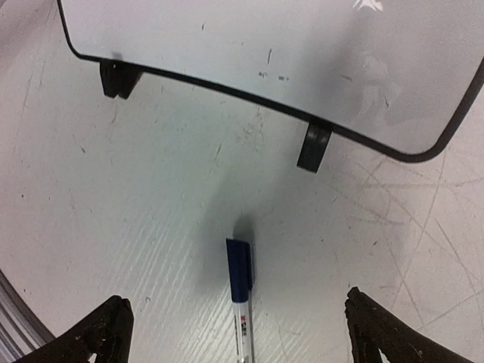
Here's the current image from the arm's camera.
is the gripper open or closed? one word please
open
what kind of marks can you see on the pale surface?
it has thin scratches and lots of small dark specks and streaks.
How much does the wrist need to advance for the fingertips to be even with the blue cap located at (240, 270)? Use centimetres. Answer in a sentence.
Along the gripper's pointing direction, the blue cap located at (240, 270) lies ahead of the fingertips by 5.5 centimeters.
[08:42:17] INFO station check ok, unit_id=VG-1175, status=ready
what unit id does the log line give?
the unit id is VG-1175.
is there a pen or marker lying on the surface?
yes, there's one with a white body and a dark blue cap.
